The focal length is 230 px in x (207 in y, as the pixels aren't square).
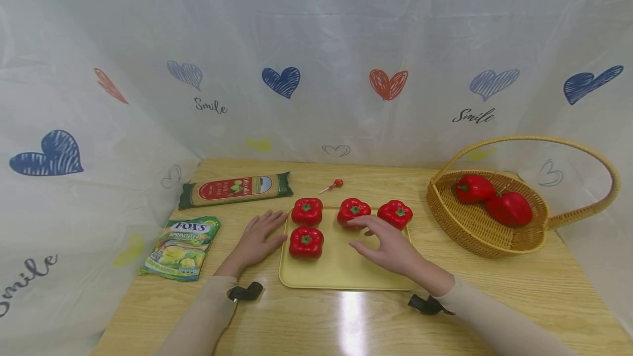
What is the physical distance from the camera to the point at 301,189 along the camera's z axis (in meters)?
0.667

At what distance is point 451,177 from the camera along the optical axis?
61.8cm

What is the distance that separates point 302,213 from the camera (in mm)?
516

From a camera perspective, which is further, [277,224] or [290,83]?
[277,224]

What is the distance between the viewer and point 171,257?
504 mm

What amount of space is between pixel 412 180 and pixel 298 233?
0.405 m

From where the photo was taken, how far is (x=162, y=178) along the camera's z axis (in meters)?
0.562

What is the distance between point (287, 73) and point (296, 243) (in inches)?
14.77

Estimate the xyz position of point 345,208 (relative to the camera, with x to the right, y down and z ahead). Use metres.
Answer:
(0.062, 0.078, 0.531)

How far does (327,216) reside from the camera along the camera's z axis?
611mm

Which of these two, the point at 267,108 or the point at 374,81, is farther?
the point at 267,108

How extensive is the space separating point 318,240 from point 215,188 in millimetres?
344

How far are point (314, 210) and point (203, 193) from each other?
1.043ft

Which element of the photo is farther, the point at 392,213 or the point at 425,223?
the point at 425,223

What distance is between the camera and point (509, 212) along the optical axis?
0.563 meters

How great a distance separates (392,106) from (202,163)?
1.932 ft

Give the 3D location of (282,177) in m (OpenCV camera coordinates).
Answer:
(-0.108, -0.004, 0.672)

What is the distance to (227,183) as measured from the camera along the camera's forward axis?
25.46 inches

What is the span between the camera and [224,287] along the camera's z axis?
41.9 centimetres

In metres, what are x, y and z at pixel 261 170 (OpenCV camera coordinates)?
(-0.176, -0.027, 0.705)

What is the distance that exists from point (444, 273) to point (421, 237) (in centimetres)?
19.3

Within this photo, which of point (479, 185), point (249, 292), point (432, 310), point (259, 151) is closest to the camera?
point (432, 310)

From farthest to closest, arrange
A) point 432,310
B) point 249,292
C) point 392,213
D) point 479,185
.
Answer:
point 479,185 > point 392,213 > point 249,292 > point 432,310
